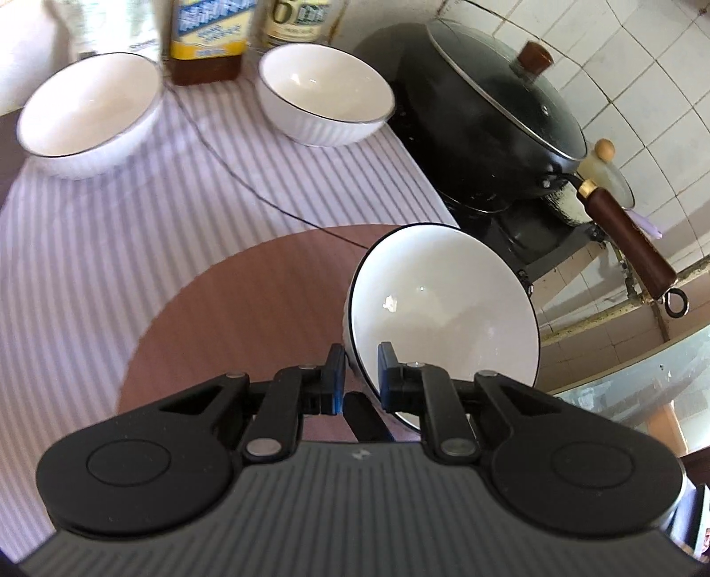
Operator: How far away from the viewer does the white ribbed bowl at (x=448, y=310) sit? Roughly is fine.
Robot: 8 in
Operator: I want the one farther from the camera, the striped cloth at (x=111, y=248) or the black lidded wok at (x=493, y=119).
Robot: The black lidded wok
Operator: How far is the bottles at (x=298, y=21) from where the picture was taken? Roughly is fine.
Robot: 10 in
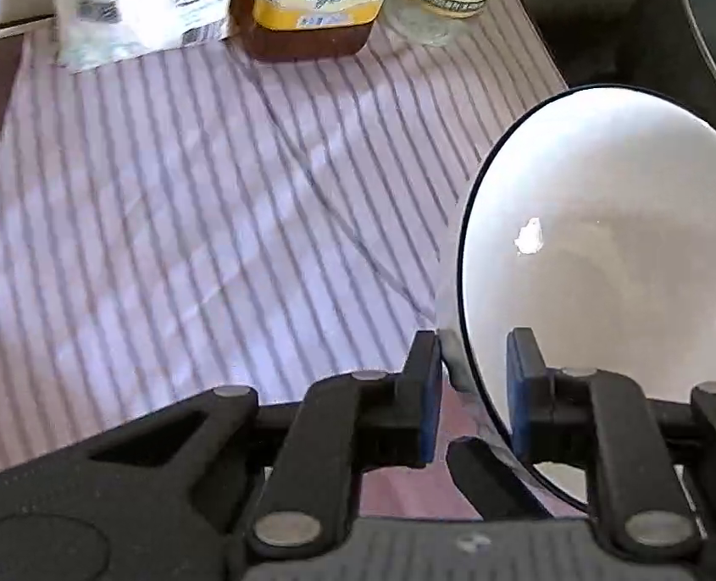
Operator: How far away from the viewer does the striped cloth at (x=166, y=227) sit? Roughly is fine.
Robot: 12 in
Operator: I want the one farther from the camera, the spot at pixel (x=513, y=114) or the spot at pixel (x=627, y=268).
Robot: The spot at pixel (x=513, y=114)
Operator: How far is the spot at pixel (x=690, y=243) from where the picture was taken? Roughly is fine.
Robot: 7 in
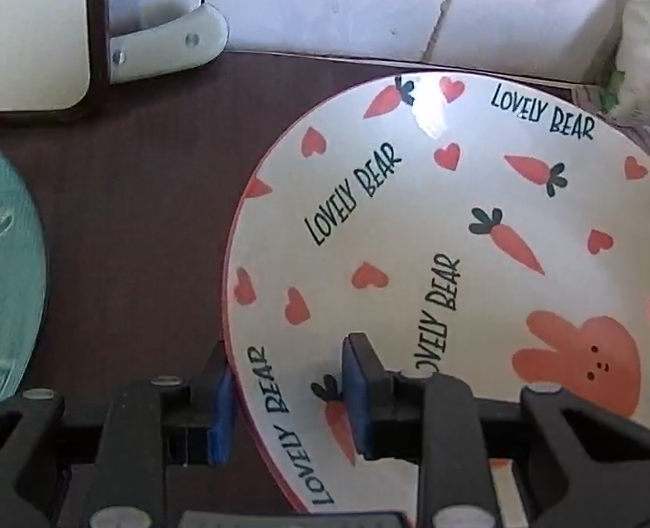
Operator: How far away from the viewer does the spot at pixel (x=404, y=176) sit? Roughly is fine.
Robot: 8 in
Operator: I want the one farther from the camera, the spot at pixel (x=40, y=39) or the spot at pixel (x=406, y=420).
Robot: The spot at pixel (x=40, y=39)
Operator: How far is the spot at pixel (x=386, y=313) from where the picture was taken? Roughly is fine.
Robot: 7 in
